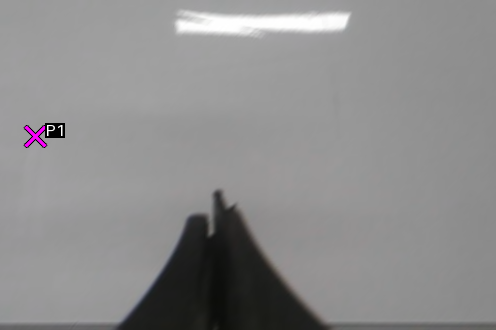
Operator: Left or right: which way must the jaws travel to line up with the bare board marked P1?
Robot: Left, that's it.
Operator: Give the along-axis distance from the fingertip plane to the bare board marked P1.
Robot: About 21.8 centimetres along the axis.
